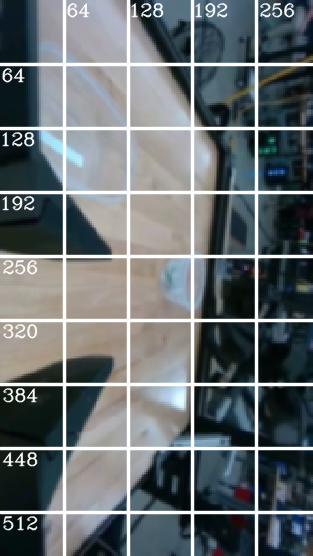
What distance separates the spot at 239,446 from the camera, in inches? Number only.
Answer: 26.6
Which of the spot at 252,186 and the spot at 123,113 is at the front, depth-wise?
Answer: spot at 123,113
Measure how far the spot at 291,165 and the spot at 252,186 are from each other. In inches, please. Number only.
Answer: 34.6
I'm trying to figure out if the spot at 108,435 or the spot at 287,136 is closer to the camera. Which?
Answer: spot at 108,435
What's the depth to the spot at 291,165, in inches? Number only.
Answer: 167.7
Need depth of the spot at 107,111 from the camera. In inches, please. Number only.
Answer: 13.6
